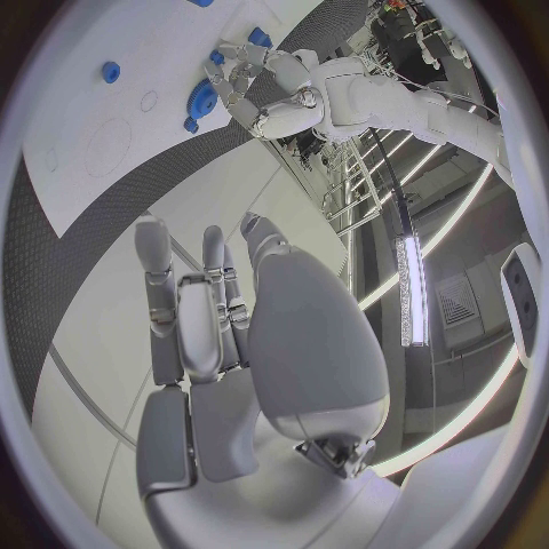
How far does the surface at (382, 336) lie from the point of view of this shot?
~170.2 centimeters.
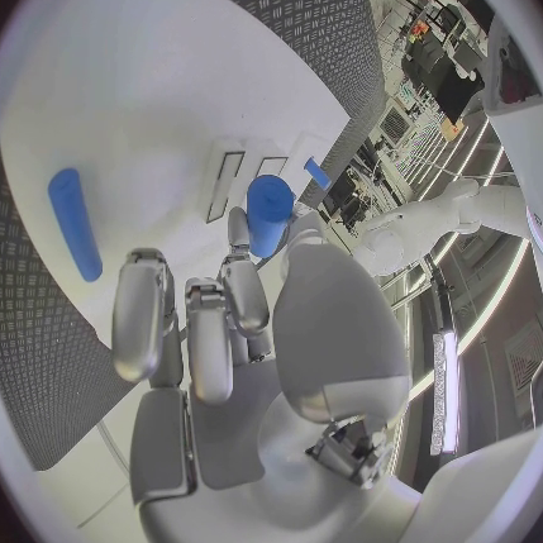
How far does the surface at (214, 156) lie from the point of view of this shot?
~9.9 centimeters.
